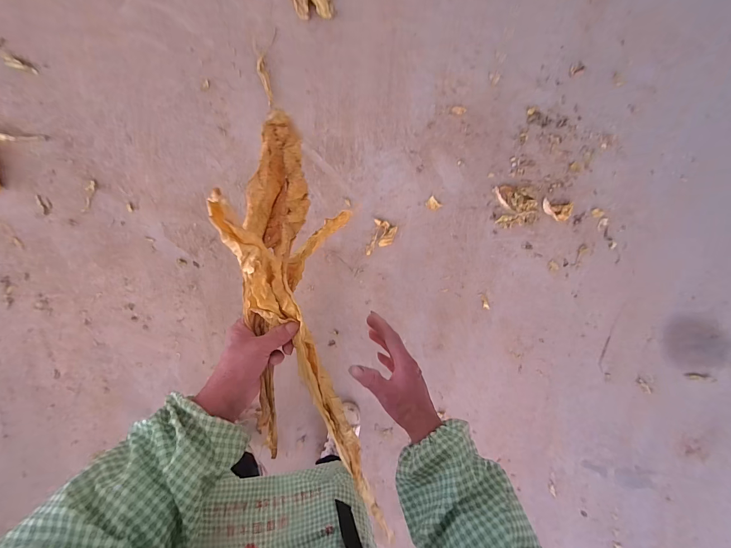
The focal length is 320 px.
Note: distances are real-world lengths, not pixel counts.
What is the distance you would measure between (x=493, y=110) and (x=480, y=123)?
0.06 meters

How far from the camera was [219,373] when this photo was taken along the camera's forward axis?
340 mm

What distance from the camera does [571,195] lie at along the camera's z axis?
1.13 m

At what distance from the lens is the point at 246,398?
352 millimetres

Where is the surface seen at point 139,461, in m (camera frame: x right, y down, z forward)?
(-0.199, 0.165, 0.285)

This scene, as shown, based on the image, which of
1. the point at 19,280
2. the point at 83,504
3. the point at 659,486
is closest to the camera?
the point at 83,504

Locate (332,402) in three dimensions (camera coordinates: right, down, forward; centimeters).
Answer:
(-4.2, 16.2, 40.7)

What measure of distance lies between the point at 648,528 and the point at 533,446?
514 millimetres

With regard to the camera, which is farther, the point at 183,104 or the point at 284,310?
the point at 183,104

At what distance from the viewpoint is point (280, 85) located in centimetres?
100.3

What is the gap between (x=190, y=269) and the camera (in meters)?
0.98

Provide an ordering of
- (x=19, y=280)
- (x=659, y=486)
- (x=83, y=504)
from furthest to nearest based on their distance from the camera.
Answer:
(x=659, y=486), (x=19, y=280), (x=83, y=504)

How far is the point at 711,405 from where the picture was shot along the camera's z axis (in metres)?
1.20

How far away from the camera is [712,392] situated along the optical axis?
1.20 m

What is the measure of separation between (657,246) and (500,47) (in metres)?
0.88

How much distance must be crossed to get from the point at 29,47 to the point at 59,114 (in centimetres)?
20.0

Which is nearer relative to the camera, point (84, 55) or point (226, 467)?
point (226, 467)

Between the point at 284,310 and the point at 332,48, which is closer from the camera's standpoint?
the point at 284,310

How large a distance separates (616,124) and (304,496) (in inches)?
58.17

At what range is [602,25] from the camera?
3.814ft

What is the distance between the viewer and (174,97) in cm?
98.2

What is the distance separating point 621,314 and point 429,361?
71.6cm

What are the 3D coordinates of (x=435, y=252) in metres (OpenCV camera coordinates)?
(0.228, -0.070, 1.050)
